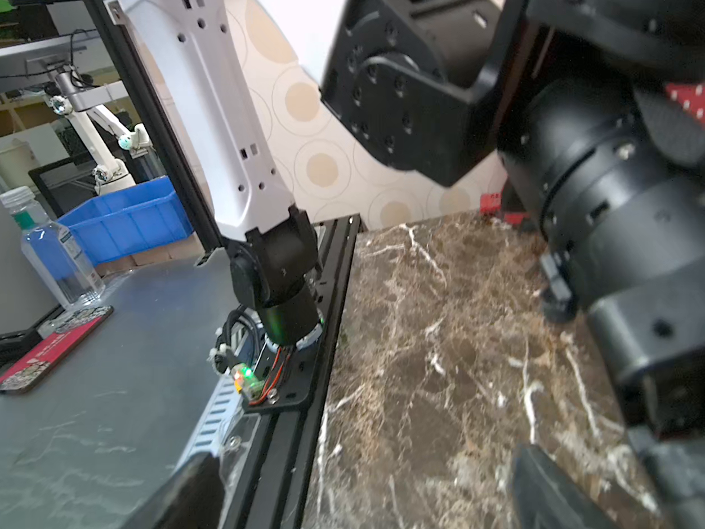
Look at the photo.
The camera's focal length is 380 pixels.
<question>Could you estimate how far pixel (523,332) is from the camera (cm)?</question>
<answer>36.8 centimeters</answer>
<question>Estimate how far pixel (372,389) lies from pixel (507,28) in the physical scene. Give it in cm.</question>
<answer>30.9 centimeters</answer>
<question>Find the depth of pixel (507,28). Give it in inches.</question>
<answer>4.6 inches</answer>
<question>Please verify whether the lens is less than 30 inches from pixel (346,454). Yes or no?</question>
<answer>yes</answer>
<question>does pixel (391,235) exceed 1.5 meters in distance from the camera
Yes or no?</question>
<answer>no</answer>
